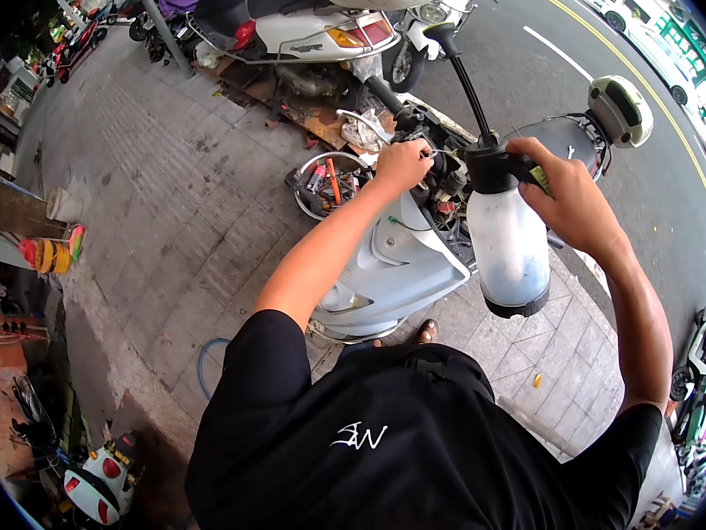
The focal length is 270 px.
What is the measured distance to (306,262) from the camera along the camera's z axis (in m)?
0.348

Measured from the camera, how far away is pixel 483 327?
141.0 centimetres

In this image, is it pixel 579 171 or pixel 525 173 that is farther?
pixel 525 173

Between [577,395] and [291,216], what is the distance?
8.037ft

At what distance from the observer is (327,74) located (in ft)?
3.746

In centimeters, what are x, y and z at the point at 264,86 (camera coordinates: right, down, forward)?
(-56.2, -111.9, 137.3)

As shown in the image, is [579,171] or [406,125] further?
[406,125]

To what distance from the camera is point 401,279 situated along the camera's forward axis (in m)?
0.666

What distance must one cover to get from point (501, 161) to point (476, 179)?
0.050m

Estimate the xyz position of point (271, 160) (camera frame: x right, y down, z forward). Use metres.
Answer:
(-0.486, -0.622, 1.491)

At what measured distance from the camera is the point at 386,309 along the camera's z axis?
0.760 metres

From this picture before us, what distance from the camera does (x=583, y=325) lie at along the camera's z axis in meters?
1.514

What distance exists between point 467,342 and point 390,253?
991 mm

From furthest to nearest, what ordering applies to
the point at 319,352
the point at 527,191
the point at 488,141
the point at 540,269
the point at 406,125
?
1. the point at 319,352
2. the point at 406,125
3. the point at 540,269
4. the point at 488,141
5. the point at 527,191

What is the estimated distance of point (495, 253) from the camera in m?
0.343

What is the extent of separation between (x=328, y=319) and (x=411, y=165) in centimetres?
59.9

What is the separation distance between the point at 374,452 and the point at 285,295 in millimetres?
208

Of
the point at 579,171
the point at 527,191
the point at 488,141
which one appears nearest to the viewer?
the point at 579,171

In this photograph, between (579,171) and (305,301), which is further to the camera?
(305,301)

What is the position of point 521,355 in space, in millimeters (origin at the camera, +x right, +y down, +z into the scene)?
(1051, 571, 1394)

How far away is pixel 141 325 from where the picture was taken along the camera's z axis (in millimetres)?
1322

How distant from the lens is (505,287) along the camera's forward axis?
0.365 meters

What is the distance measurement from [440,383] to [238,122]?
1.870 m
